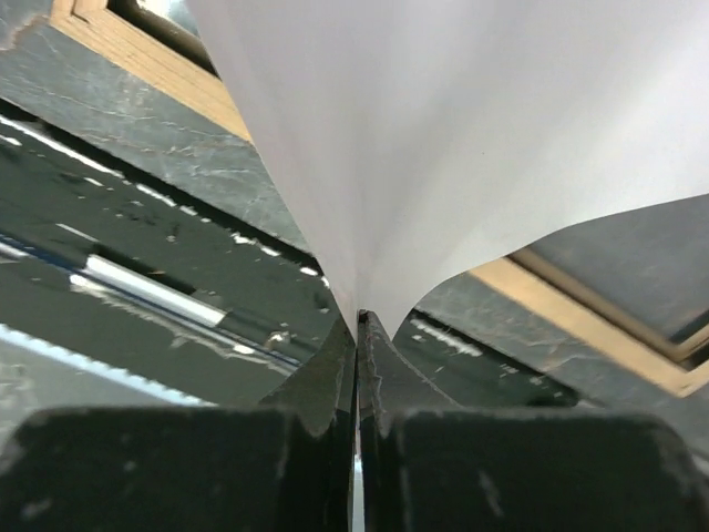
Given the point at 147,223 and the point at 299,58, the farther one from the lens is the point at 147,223.
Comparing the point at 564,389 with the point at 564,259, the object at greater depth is the point at 564,389.
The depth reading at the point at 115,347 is 0.26 m.
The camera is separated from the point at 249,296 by 0.24 m.
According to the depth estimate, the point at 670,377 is 0.25 m from the camera.
